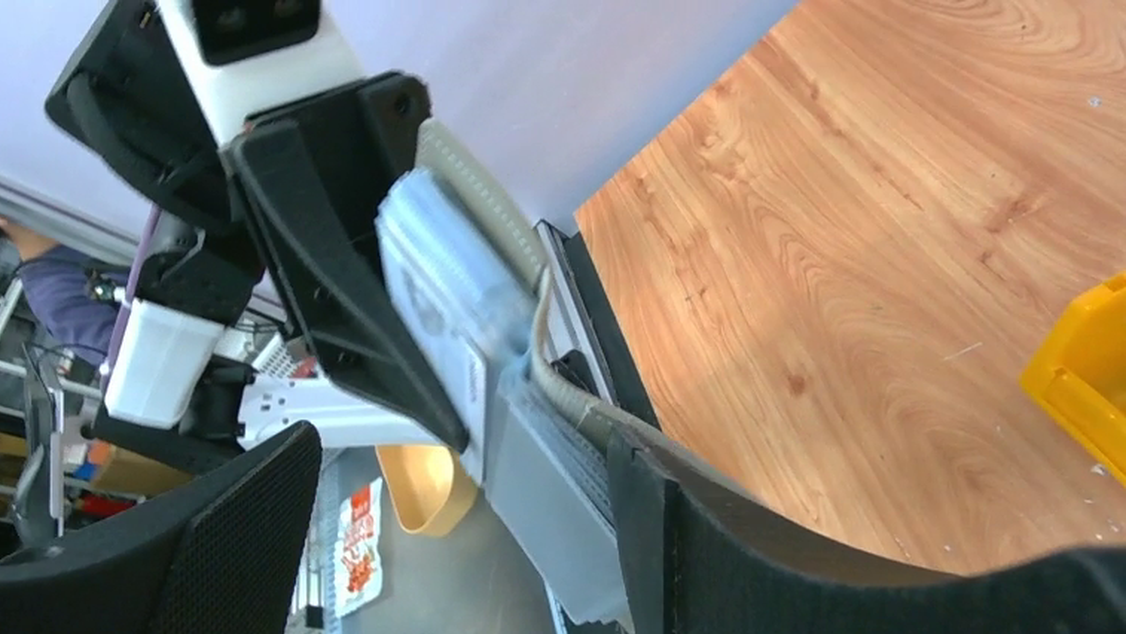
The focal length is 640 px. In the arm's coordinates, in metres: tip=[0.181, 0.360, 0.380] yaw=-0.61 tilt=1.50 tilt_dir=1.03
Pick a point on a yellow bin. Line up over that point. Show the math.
Yellow bin: at (1076, 372)
Spot straight below the gripper: (559, 480)
Gap right in the picture ≈ 0.119 m
Gap up in the picture ≈ 0.110 m
Picture right, in the arm's axes = (cos(yaw), sin(yaw)) = (cos(-0.61), sin(-0.61)) = (0.820, -0.573)
Picture up, in the arm's axes = (-sin(yaw), cos(yaw)) = (0.573, 0.820)
Move = gap right · picture right + gap up · picture up = 0.119 · (0.820, -0.573) + 0.110 · (0.573, 0.820) = (0.161, 0.022) m
Goal = tip + move = (0.181, 0.360) + (0.161, 0.022) = (0.342, 0.382) m
Length of the move = √(0.161² + 0.022²) = 0.162 m
Lined up already (within 0.02 m)? 0.162 ≥ 0.02, so no
